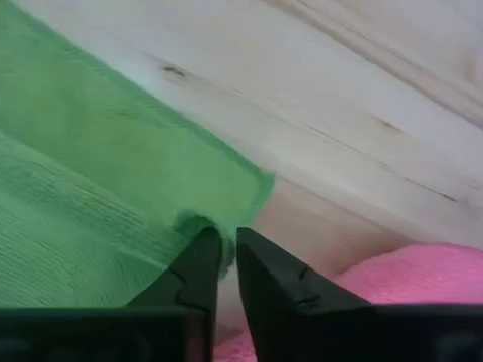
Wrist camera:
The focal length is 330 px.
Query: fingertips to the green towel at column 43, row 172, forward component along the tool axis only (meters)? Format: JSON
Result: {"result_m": 0.039}
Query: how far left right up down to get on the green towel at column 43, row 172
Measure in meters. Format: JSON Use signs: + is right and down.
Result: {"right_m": -0.077, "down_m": -0.010}
